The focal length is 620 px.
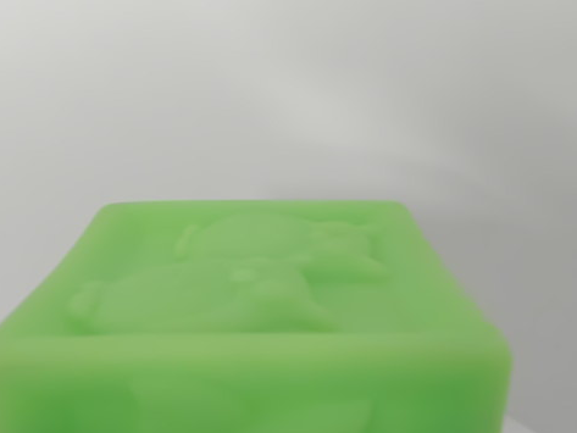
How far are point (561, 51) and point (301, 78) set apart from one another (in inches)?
2.62

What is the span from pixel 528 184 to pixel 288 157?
0.07m

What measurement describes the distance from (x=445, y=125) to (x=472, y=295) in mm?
51

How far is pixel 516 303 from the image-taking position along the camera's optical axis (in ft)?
0.60

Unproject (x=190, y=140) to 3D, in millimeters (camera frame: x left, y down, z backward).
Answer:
(26, -20, -164)

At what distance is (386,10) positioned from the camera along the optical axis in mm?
157

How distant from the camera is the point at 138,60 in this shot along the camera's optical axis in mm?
157

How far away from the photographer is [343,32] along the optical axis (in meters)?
0.16

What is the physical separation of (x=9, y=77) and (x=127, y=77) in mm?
31

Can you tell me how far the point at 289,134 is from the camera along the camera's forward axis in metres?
0.17

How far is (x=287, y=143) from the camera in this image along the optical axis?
16.6 cm

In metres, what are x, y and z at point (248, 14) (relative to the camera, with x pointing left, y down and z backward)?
(0.010, -0.051, -0.155)

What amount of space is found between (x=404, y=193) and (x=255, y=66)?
5.3 centimetres

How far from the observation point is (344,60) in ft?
0.53

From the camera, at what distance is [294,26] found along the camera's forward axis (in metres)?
0.16

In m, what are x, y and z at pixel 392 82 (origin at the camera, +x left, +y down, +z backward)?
(-0.027, -0.035, -0.162)

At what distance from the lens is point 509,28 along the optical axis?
15.9cm

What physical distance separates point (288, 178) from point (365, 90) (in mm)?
31
